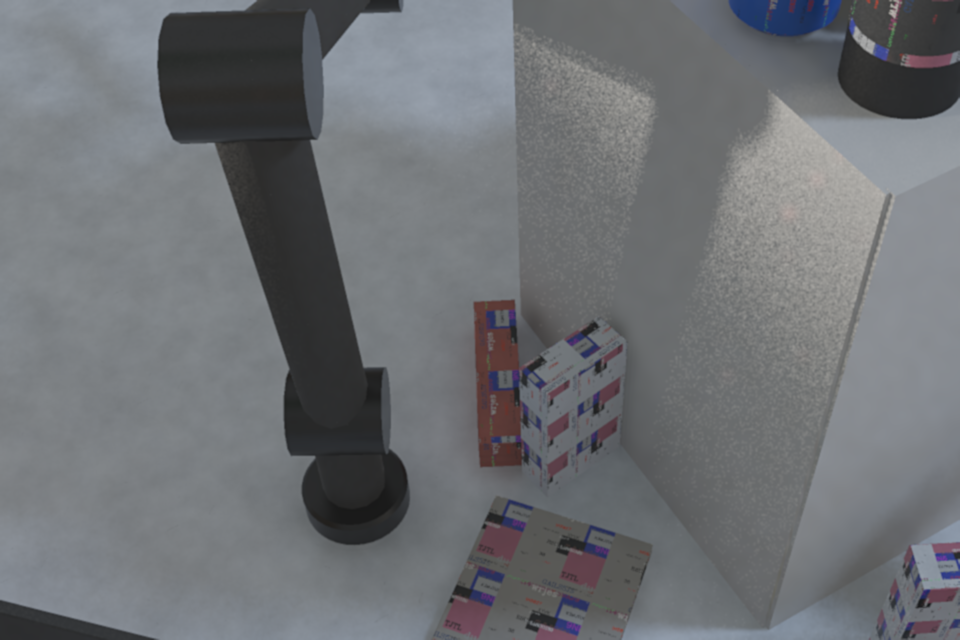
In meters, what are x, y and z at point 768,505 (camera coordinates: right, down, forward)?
(0.236, 0.152, 1.044)

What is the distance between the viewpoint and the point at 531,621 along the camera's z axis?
3.813 ft

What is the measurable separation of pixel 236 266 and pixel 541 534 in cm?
50.2

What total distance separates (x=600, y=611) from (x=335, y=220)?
0.591m

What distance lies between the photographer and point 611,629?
3.786ft

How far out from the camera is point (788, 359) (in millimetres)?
916

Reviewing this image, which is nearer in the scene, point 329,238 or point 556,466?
point 329,238

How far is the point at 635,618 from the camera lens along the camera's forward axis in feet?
3.845

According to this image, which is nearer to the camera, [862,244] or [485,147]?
[862,244]

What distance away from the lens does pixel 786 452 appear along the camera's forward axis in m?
0.978

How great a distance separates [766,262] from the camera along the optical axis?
0.888 meters

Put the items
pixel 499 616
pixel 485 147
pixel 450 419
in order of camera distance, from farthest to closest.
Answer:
pixel 485 147 > pixel 450 419 > pixel 499 616

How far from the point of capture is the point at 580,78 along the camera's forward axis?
1.033 meters

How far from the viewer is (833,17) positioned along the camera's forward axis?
82.9 cm

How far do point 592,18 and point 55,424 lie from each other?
73.1cm

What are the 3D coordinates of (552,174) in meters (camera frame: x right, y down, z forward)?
(0.066, -0.133, 1.167)

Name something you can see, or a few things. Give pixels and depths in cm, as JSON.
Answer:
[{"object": "box", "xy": [497, 383], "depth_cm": 129.9}]

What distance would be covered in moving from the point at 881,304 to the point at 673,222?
0.211 metres
